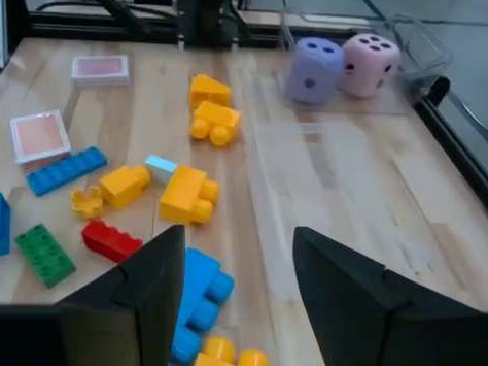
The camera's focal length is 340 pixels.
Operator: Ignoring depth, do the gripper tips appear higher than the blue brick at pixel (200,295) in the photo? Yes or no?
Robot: Yes.
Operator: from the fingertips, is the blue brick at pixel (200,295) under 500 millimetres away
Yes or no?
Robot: Yes.
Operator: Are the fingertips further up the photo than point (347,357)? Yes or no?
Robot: Yes.
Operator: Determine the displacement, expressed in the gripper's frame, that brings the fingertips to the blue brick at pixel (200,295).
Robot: 19 millimetres to the left, 154 millimetres down, 161 millimetres forward.
